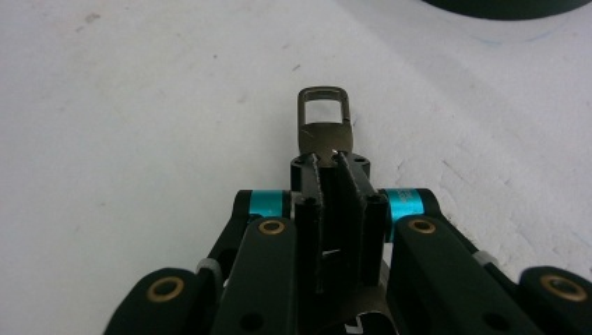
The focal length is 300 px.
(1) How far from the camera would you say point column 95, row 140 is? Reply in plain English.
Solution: In this image, the depth of point column 95, row 140 is roughly 0.148 meters.
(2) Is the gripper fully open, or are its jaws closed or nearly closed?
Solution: Closed or nearly closed
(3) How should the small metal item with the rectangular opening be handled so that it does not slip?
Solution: Grip it firmly by its flat sides
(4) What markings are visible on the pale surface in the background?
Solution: Small dark specks and scuffs
